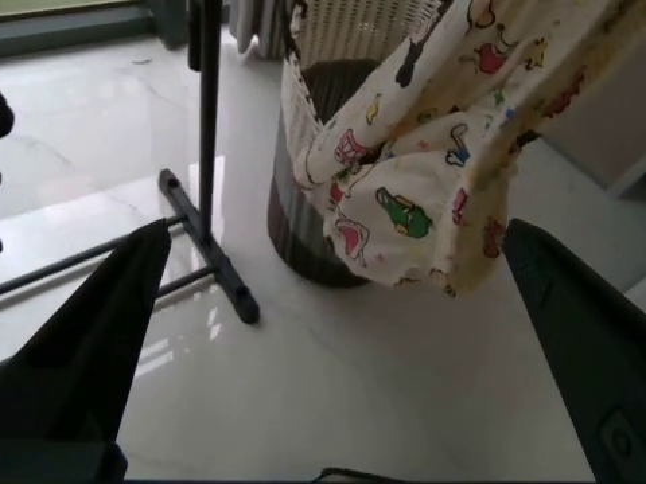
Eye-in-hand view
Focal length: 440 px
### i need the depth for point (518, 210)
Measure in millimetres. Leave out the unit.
1236

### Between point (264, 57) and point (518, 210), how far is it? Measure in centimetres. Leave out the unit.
86.0

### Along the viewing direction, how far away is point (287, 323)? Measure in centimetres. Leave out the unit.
87.9

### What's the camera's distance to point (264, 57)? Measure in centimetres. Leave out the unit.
132.5

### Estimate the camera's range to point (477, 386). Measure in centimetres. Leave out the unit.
91.1

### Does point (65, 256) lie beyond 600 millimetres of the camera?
yes

